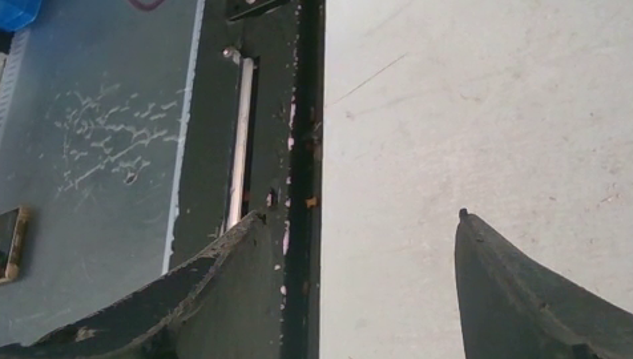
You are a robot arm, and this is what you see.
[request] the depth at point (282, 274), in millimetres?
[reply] 408 mm or so.
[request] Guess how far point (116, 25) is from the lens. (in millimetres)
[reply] It's 657 mm away.
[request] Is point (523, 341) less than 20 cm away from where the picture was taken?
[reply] yes
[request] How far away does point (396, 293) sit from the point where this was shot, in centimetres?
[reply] Estimated at 35.3 cm.
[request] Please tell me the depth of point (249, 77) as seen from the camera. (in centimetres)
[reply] The camera is 49.4 cm from point (249, 77).
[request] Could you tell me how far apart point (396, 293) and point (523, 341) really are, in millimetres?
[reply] Around 273 mm, point to point.
